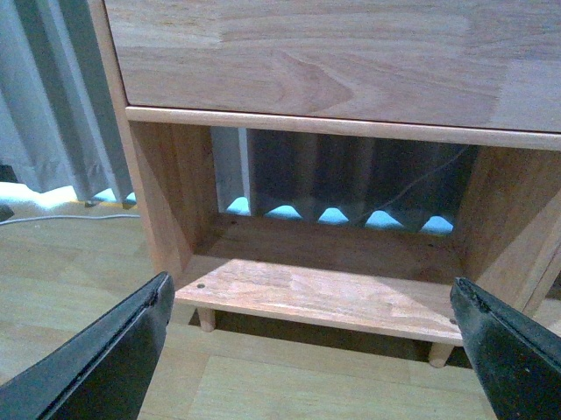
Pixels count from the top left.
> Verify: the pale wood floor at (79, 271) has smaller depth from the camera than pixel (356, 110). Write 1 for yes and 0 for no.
0
